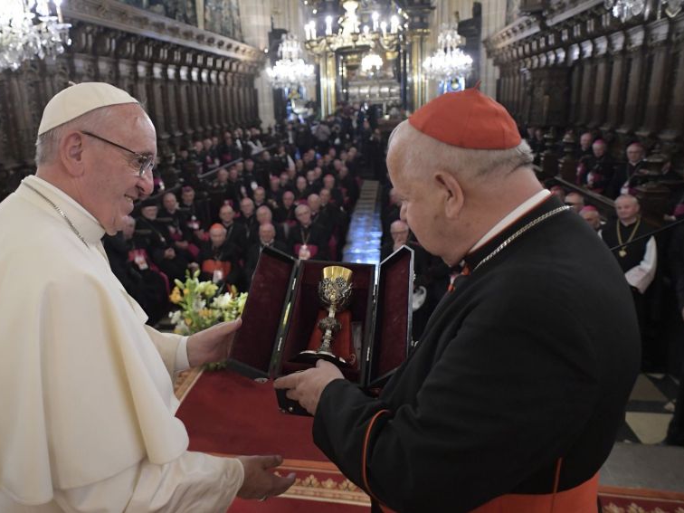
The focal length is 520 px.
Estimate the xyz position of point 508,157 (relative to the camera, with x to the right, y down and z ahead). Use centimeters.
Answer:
(41, -24, 130)

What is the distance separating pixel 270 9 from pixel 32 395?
1172 inches

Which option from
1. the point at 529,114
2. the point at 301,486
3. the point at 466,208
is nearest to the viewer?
the point at 466,208

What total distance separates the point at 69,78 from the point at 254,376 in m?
11.2

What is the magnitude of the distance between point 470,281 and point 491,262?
0.07m

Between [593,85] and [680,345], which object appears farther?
[593,85]

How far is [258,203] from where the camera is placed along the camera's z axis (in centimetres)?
1036

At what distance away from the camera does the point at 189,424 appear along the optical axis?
11.2ft

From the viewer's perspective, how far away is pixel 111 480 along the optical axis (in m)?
1.45

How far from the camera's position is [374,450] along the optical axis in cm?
129

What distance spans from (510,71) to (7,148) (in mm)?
18610

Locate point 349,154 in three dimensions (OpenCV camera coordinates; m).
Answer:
(0.24, -3.22, 16.52)

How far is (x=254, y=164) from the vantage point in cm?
1509

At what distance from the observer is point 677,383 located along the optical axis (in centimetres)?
511

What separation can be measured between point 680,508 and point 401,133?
104 inches

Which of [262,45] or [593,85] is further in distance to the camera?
[262,45]

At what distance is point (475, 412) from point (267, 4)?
91.5 feet

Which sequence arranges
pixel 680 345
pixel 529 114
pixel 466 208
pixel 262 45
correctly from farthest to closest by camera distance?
pixel 262 45 > pixel 529 114 > pixel 680 345 > pixel 466 208

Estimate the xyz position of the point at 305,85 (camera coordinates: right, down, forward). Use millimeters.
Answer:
(-2086, -9709, 29694)

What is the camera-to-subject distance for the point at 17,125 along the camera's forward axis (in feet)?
29.9

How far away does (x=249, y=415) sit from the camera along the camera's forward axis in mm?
3487

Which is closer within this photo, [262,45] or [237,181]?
[237,181]

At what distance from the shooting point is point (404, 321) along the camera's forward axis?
2114 mm
